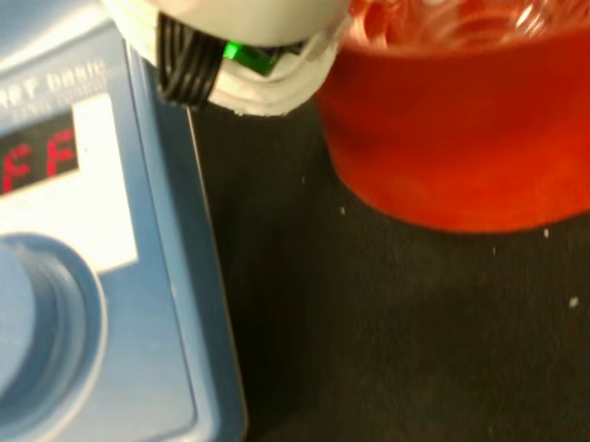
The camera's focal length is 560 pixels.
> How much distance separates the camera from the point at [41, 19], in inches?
5.3 in
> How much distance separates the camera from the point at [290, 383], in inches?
4.9 in
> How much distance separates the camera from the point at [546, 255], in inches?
5.1 in
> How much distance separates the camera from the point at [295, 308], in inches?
5.4 in
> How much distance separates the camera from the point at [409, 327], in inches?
5.0 in
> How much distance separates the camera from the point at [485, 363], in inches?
4.6 in
